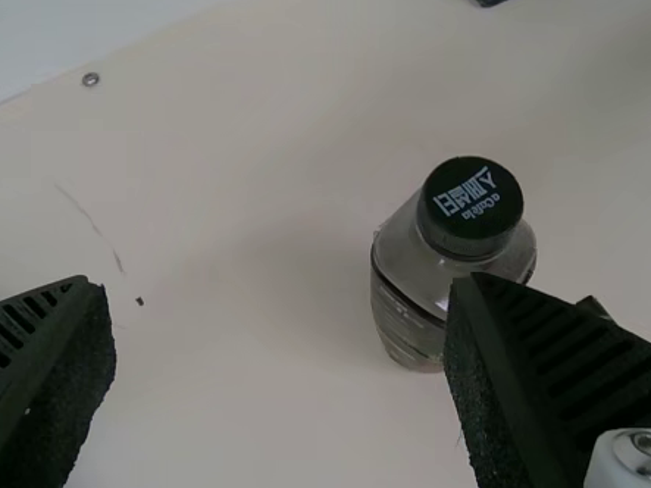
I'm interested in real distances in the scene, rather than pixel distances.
**Question:** how far between the point at column 366, row 156 and the point at column 569, row 456
Answer in a sentence.
**Answer:** The point at column 569, row 456 lies at a distance from the point at column 366, row 156 of about 36.5 centimetres.

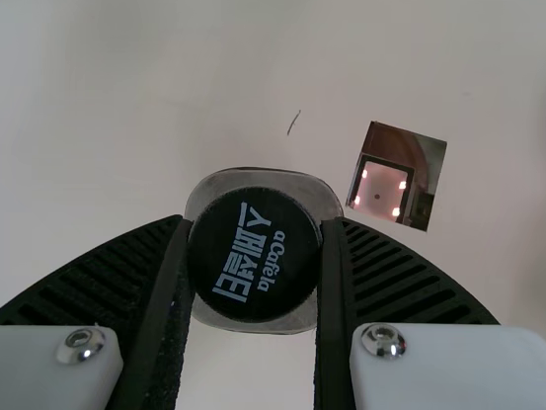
**Question:** how far between the point at column 123, row 124 and the point at column 31, row 104
Answer in a sentence.
**Answer:** The point at column 31, row 104 lies at a distance from the point at column 123, row 124 of about 8.1 centimetres.

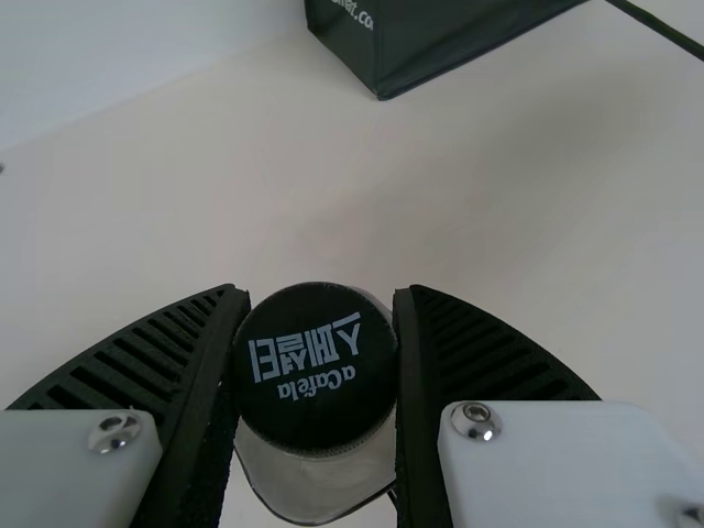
**Question:** how far between the point at column 345, row 237 and the point at column 303, row 121
Answer in a sentence.
**Answer:** The point at column 303, row 121 lies at a distance from the point at column 345, row 237 of about 12.4 centimetres.

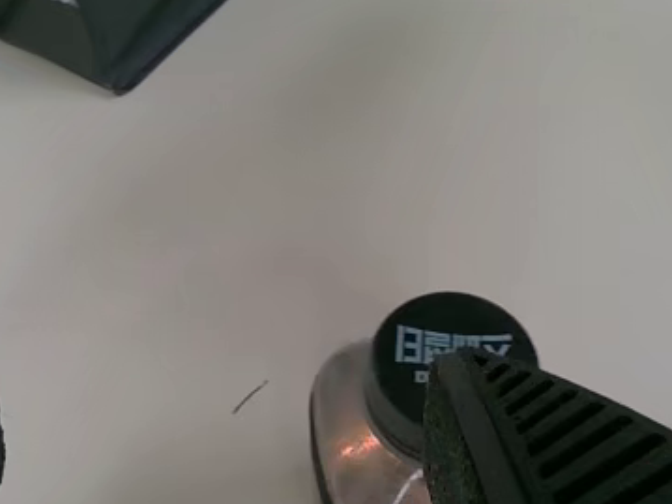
**Question:** how far between the point at column 322, row 471 and the point at column 306, row 338
Answer in a sentence.
**Answer:** The point at column 306, row 338 lies at a distance from the point at column 322, row 471 of about 16.0 centimetres.

